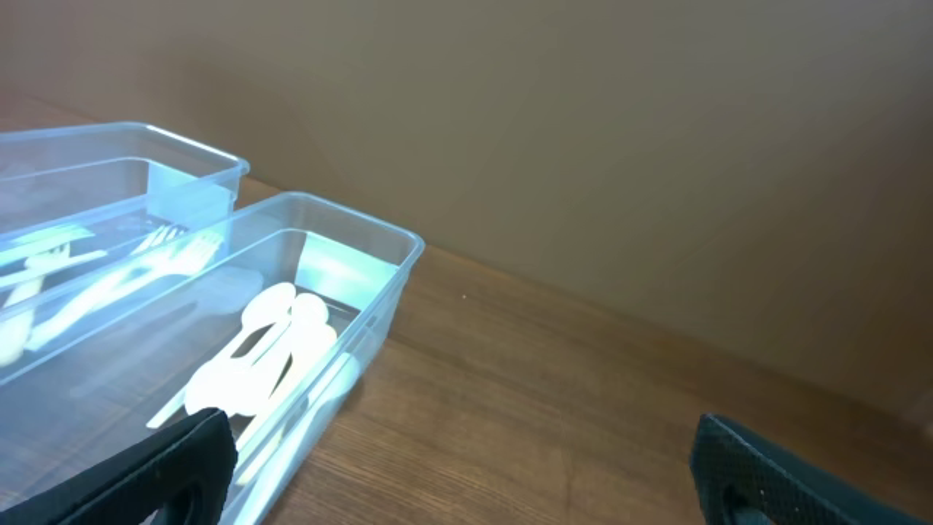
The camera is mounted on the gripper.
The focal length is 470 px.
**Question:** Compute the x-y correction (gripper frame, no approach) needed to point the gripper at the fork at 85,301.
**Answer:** 27.8 cm left, 9.9 cm down

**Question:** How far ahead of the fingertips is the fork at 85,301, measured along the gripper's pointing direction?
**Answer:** About 22.7 cm

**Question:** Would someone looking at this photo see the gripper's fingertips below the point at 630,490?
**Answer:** No

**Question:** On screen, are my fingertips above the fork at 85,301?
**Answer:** No

